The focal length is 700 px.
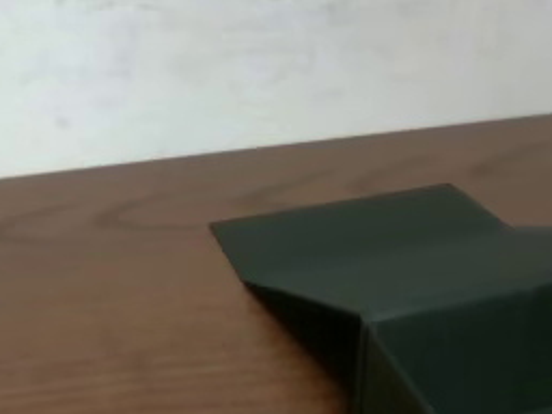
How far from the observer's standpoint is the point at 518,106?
69.4 centimetres

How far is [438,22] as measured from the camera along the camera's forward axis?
24.91 inches

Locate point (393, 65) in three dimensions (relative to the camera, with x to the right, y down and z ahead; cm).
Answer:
(10.2, -12.3, 63.8)

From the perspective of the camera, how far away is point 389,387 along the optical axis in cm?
26.8

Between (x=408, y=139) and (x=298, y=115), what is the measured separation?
0.341 feet

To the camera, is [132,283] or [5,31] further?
[5,31]

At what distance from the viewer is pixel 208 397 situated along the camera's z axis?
0.35 metres

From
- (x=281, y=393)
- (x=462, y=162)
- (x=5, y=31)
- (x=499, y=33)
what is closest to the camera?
(x=281, y=393)

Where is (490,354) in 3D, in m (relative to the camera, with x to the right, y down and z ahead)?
(0.094, 0.066, 0.312)

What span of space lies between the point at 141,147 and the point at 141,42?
0.293 ft

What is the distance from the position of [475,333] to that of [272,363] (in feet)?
0.39

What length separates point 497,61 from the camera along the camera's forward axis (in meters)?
0.67

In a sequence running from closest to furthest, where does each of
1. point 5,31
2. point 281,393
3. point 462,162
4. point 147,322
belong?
point 281,393 < point 147,322 < point 5,31 < point 462,162

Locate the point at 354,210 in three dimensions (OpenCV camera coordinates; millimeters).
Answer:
(58, 3, 532)

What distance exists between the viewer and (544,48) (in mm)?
674

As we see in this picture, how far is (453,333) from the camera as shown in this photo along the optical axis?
0.977ft

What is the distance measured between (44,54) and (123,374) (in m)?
0.29

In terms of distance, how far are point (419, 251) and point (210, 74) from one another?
0.24m

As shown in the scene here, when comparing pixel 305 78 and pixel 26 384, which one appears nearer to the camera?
pixel 26 384

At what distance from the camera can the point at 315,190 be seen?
559 mm

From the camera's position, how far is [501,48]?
2.167 feet

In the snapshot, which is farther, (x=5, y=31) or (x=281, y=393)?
(x=5, y=31)

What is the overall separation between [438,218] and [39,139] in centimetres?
32.6
